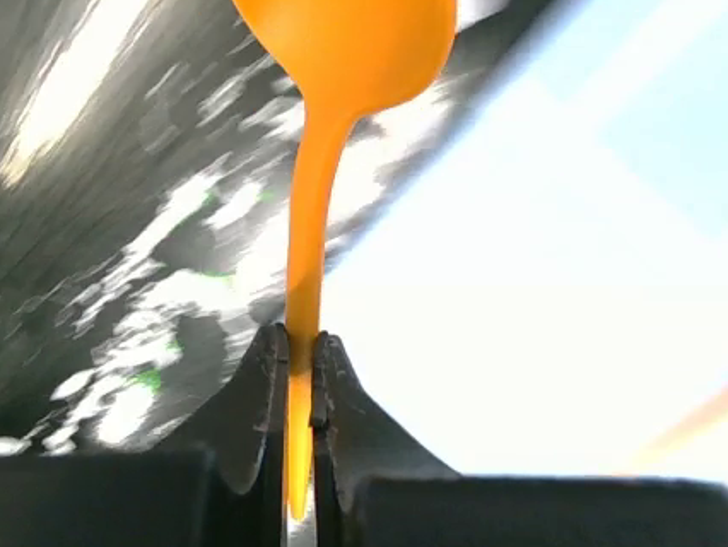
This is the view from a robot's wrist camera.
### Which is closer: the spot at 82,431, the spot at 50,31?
The nearer one is the spot at 50,31.

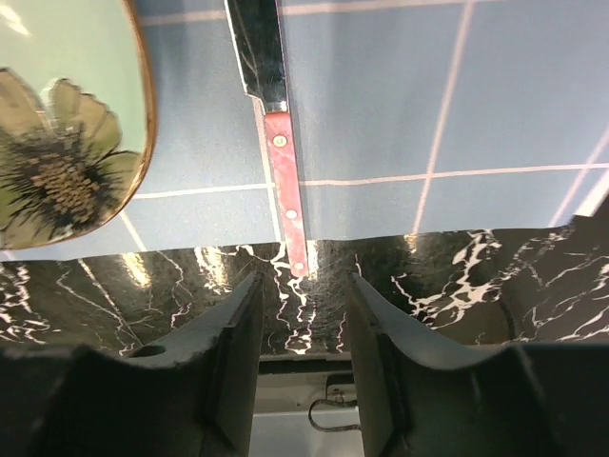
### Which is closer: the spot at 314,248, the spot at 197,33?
The nearer one is the spot at 197,33.

